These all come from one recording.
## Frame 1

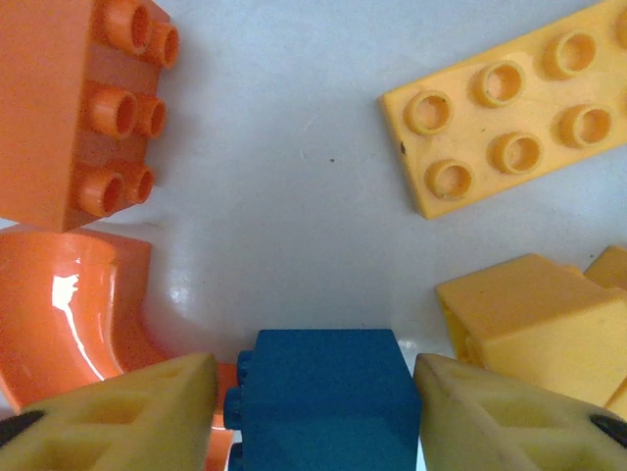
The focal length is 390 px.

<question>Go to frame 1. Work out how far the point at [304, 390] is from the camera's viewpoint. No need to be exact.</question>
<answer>3in.</answer>
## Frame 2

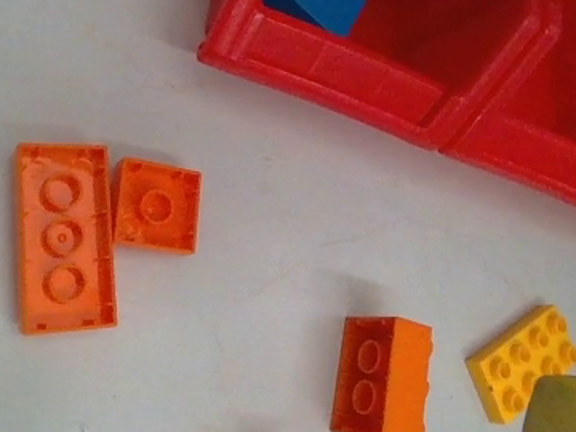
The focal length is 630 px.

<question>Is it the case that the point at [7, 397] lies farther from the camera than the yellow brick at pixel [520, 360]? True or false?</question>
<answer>False.</answer>
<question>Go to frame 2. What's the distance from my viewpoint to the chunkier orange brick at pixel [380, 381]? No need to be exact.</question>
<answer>10in.</answer>
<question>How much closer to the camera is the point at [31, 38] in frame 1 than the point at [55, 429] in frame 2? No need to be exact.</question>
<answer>6in.</answer>
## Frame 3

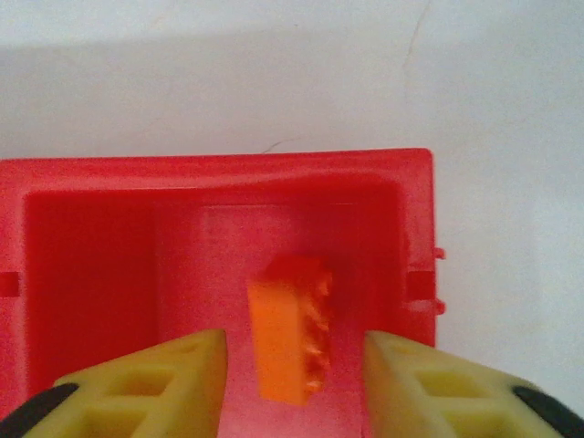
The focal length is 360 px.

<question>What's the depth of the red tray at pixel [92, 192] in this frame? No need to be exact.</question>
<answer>4in.</answer>
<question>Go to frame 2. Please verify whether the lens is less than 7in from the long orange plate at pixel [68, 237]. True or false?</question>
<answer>False.</answer>
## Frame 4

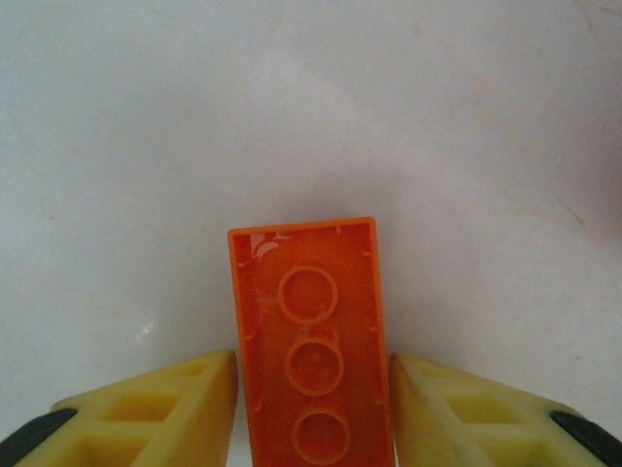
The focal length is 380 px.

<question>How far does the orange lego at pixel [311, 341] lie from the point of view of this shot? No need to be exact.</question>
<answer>3in.</answer>
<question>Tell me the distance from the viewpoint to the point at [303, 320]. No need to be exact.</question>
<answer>3in.</answer>
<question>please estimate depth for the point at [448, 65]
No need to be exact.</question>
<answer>4in.</answer>
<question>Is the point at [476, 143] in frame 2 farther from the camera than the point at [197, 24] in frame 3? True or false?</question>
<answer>True.</answer>
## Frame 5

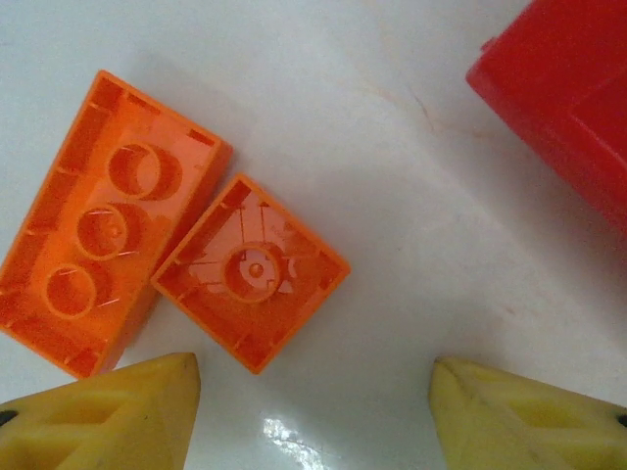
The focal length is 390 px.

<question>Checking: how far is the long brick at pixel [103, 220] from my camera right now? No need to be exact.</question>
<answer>4in.</answer>
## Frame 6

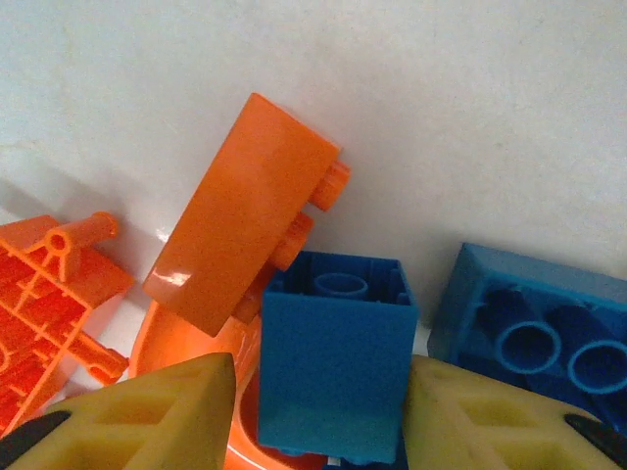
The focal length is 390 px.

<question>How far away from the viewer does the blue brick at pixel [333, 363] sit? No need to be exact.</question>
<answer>3in.</answer>
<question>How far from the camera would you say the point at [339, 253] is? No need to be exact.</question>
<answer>4in.</answer>
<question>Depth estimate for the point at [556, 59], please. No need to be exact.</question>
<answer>4in.</answer>
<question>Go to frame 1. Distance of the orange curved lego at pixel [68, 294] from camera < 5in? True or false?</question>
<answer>True.</answer>
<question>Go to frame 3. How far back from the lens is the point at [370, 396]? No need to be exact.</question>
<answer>3in.</answer>
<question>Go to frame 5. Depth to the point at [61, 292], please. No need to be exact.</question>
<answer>4in.</answer>
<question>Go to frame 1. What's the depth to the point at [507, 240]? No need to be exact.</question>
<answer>4in.</answer>
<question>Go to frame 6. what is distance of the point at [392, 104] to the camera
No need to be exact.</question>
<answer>4in.</answer>
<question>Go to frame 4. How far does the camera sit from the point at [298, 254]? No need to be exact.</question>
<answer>3in.</answer>
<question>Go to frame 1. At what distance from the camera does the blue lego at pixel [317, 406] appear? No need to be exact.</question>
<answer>3in.</answer>
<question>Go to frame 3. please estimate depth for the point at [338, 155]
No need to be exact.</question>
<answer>4in.</answer>
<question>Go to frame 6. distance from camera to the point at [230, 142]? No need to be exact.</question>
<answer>3in.</answer>
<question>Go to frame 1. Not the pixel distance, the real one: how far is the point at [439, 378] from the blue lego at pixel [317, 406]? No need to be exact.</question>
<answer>1in.</answer>
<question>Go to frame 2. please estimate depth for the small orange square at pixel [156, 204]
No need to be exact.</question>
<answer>9in.</answer>
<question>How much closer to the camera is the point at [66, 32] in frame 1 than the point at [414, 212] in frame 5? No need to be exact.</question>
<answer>1in.</answer>
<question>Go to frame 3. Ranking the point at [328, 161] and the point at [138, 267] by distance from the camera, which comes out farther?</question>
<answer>The point at [138, 267].</answer>
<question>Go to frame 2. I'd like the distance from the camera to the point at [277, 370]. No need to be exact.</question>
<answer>10in.</answer>
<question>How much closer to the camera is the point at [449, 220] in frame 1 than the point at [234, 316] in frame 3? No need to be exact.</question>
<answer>3in.</answer>
